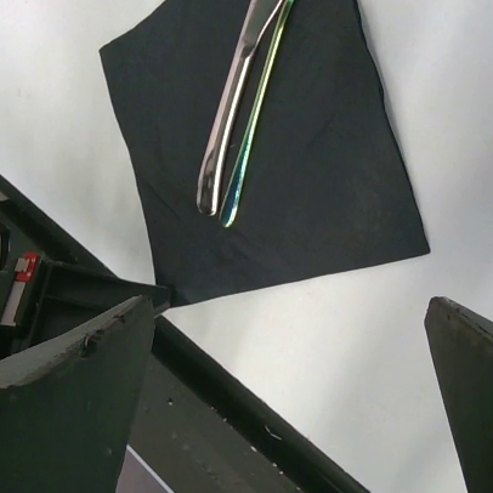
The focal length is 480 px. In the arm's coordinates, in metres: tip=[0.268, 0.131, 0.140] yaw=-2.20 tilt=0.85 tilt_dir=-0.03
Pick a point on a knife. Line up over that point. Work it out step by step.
Knife: pixel (230, 90)
Going straight down, the gripper lands at: (420, 237)
Gap right in the image ~ -0.122 m
Gap up in the image ~ 0.082 m
Image right, in the arm's axes = (cos(yaw), sin(yaw)) = (cos(-2.20), sin(-2.20)) = (-0.589, -0.808)
Image up, in the arm's axes = (-sin(yaw), cos(yaw)) = (0.808, -0.589)
Move = gap right * image right + gap up * image up = -0.122 * (-0.589, -0.808) + 0.082 * (0.808, -0.589) = (0.138, 0.050) m
Goal = tip + move = (0.268, 0.131) + (0.138, 0.050) = (0.406, 0.181) m
Distance to move = sqrt(0.138**2 + 0.050**2) = 0.147 m
Lined up already (within 0.02 m)? 0.147 >= 0.02, so no
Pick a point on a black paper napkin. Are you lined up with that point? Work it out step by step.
Black paper napkin: pixel (312, 175)
Going straight down, the gripper lands at: (420, 237)
Gap right in the image ~ -0.065 m
Gap up in the image ~ 0.030 m
Image right, in the arm's axes = (cos(yaw), sin(yaw)) = (cos(-2.20), sin(-2.20)) = (-0.589, -0.808)
Image up, in the arm's axes = (-sin(yaw), cos(yaw)) = (0.808, -0.589)
Move = gap right * image right + gap up * image up = -0.065 * (-0.589, -0.808) + 0.030 * (0.808, -0.589) = (0.063, 0.035) m
Goal = tip + move = (0.268, 0.131) + (0.063, 0.035) = (0.331, 0.166) m
Distance to move = sqrt(0.063**2 + 0.035**2) = 0.072 m
Lined up (within 0.02 m)? 0.072 >= 0.02, so no
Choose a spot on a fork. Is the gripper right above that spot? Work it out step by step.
Fork: pixel (241, 176)
Going straight down, the gripper lands at: (420, 237)
Gap right in the image ~ -0.119 m
Gap up in the image ~ 0.029 m
Image right, in the arm's axes = (cos(yaw), sin(yaw)) = (cos(-2.20), sin(-2.20)) = (-0.589, -0.808)
Image up, in the arm's axes = (-sin(yaw), cos(yaw)) = (0.808, -0.589)
Move = gap right * image right + gap up * image up = -0.119 * (-0.589, -0.808) + 0.029 * (0.808, -0.589) = (0.094, 0.079) m
Goal = tip + move = (0.268, 0.131) + (0.094, 0.079) = (0.362, 0.210) m
Distance to move = sqrt(0.094**2 + 0.079**2) = 0.123 m
Lined up (within 0.02 m)? 0.123 >= 0.02, so no
